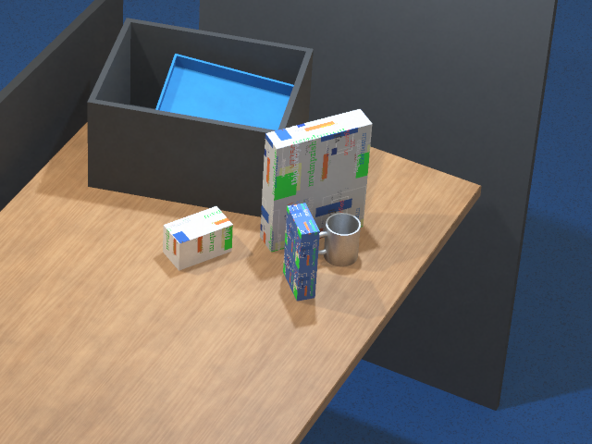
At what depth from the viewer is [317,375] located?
4.644 meters

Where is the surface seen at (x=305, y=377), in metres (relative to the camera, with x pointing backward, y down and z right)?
(-4.637, 0.295, 0.018)

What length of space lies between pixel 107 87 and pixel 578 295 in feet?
5.586

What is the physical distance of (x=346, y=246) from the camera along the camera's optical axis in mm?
4852

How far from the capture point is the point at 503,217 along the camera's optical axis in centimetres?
551.4

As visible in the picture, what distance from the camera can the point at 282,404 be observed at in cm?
457.9

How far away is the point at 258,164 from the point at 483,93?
26.34 inches

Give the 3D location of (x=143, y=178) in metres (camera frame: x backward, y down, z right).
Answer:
(-4.990, -0.090, -0.310)

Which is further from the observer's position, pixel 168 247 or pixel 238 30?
pixel 238 30

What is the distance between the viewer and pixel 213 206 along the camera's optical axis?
196.81 inches

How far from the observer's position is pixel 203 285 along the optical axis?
4823 millimetres

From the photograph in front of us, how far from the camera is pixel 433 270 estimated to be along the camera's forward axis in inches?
224.76

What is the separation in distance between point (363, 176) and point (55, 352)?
0.725 m

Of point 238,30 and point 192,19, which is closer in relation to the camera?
point 238,30

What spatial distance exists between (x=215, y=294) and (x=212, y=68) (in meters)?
0.554

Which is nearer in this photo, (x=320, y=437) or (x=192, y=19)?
(x=320, y=437)

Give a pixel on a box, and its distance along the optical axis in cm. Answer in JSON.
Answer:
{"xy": [314, 172], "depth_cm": 482.3}

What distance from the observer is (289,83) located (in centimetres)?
512.3
